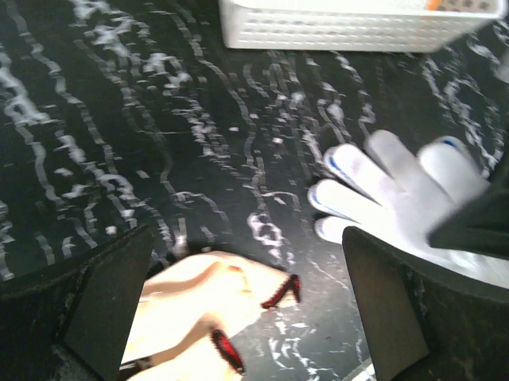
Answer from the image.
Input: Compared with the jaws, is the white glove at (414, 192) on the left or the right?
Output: The white glove at (414, 192)? right.
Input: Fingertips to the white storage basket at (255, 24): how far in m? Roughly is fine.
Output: Close to 0.22 meters.
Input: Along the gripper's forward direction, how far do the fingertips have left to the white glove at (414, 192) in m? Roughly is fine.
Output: Around 0.11 meters to go.
